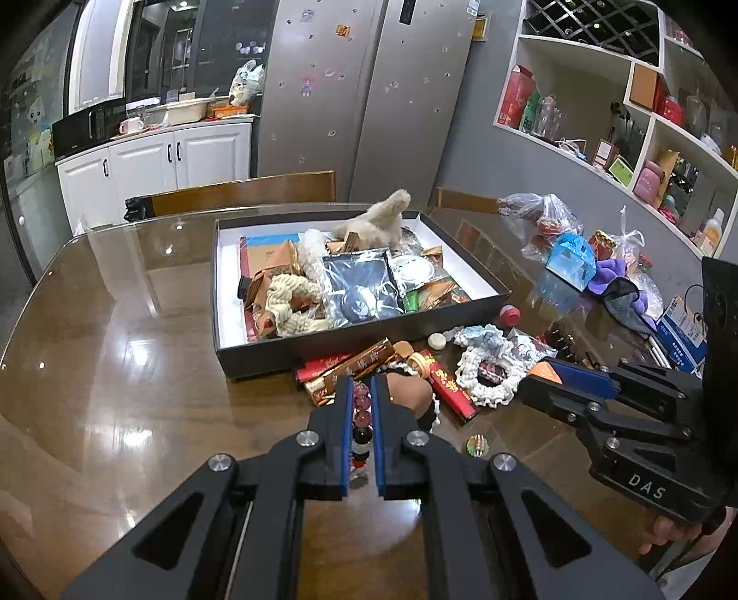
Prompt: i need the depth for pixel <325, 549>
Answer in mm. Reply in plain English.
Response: In camera coordinates, pixel <325, 549> has a depth of 134 mm.

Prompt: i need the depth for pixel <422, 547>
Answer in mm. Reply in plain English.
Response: In camera coordinates, pixel <422, 547> has a depth of 142 mm.

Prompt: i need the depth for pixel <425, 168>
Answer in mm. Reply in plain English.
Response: In camera coordinates, pixel <425, 168> has a depth of 1319 mm.

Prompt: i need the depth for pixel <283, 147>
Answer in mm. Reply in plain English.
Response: In camera coordinates, pixel <283, 147> has a depth of 1044 mm.

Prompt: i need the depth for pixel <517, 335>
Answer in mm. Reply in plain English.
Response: In camera coordinates, pixel <517, 335> has a depth of 298 mm.

